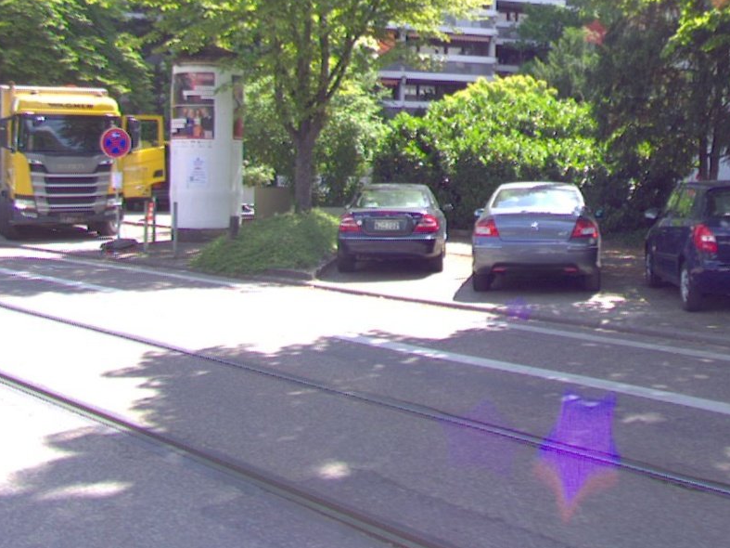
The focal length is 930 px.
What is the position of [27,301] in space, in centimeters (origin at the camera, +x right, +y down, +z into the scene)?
(-428, 28, 1329)

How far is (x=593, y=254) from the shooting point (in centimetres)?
1161

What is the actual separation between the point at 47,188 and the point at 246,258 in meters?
10.0

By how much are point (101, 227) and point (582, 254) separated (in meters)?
15.7

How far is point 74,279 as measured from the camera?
54.4 feet

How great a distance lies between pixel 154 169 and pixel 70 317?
46.4 ft

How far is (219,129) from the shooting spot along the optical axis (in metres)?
21.5

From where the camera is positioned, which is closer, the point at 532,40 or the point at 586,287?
the point at 586,287

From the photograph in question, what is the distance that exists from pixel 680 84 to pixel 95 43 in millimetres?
24445

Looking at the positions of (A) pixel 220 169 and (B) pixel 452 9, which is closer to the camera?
(B) pixel 452 9

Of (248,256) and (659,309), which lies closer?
(659,309)

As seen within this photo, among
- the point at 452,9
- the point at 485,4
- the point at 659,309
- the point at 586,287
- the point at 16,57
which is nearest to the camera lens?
the point at 659,309

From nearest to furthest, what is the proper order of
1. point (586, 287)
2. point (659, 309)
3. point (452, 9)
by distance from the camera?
point (659, 309) < point (586, 287) < point (452, 9)

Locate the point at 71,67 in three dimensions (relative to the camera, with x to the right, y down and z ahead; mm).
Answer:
(-9246, -6549, 31718)

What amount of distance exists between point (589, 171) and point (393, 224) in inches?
276

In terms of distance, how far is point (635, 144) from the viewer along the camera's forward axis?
56.0 feet

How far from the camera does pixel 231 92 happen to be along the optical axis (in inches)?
838

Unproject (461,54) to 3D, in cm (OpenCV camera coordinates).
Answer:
(578, -1288, 5536)

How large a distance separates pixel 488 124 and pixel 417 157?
305 cm

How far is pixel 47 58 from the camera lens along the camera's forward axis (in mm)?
33523

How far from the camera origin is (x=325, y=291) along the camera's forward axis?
13887 millimetres

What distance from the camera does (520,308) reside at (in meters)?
11.5

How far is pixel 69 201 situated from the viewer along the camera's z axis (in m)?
24.2
